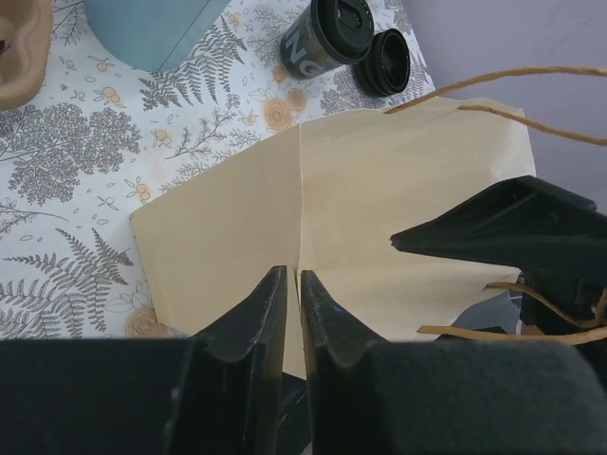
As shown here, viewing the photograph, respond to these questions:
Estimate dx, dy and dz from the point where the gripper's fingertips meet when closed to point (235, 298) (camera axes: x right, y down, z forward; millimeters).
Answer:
(-33, 20, 62)

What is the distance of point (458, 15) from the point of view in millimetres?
642

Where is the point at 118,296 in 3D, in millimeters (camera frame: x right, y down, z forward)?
(-166, 61, 345)

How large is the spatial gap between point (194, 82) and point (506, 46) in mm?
532

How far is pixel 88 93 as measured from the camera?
0.343 metres

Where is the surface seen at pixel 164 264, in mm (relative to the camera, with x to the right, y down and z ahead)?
(-108, 28, 304)

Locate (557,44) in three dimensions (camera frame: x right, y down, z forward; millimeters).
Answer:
(406, -290, 571)

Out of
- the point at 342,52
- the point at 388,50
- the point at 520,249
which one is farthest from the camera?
the point at 388,50

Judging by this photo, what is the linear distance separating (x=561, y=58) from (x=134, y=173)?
65.0 centimetres

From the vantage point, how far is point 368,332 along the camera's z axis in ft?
0.274

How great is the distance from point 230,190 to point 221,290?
70 millimetres

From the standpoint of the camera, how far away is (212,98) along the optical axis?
41.9cm

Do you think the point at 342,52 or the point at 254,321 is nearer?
the point at 254,321

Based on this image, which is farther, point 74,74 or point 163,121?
point 163,121

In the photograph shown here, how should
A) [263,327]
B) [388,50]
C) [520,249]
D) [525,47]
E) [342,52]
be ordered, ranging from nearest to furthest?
[263,327] < [520,249] < [342,52] < [388,50] < [525,47]

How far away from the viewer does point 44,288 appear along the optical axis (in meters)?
0.312

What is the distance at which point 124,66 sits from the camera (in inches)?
14.32

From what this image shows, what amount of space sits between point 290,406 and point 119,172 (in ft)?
1.078

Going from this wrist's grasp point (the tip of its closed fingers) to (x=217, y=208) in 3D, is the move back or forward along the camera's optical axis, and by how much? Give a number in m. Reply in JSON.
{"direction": "forward", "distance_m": 0.054}

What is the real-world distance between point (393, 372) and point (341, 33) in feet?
1.415

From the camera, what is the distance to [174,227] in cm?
26.2

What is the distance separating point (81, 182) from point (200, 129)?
0.134m

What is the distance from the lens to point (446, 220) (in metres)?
0.216

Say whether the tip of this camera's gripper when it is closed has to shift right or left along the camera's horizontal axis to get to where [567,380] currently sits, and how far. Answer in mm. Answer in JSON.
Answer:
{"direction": "right", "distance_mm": 24}

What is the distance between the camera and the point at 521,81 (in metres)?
0.628

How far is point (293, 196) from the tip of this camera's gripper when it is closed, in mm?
32
